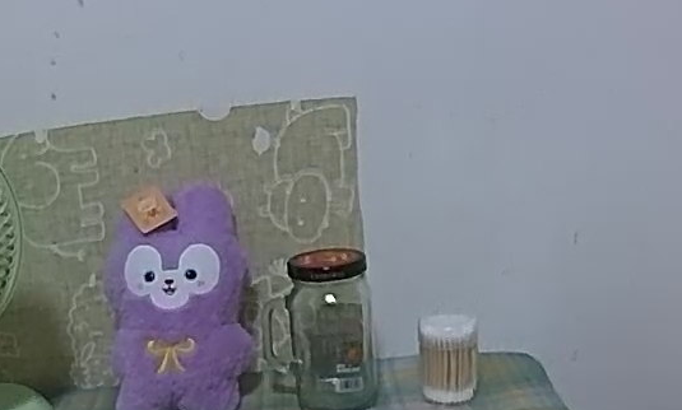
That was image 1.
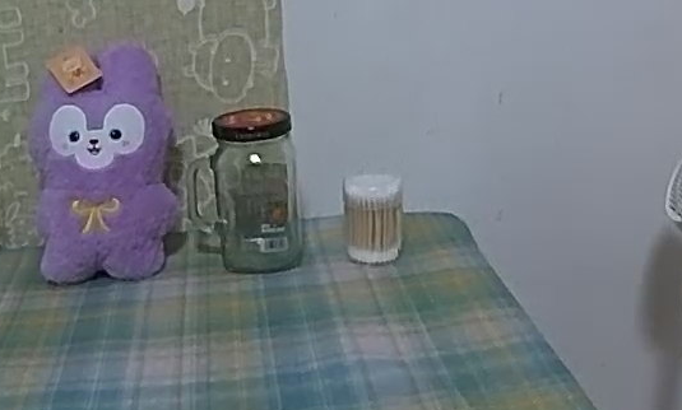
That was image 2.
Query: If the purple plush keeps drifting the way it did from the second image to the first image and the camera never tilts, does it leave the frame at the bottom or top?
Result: bottom
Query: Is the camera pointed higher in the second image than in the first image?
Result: no
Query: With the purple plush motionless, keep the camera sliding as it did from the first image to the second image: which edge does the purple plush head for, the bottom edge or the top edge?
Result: the top edge
